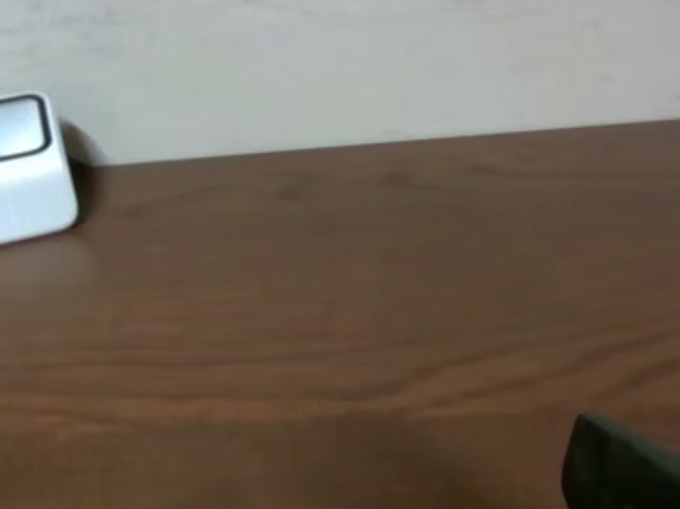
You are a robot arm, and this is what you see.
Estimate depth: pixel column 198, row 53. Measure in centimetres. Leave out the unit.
55
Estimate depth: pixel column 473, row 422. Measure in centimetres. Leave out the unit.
32
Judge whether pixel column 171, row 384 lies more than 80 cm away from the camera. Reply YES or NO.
NO
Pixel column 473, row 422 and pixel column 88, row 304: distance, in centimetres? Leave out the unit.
25
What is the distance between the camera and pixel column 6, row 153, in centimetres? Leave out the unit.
46
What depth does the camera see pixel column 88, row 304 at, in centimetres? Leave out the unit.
40
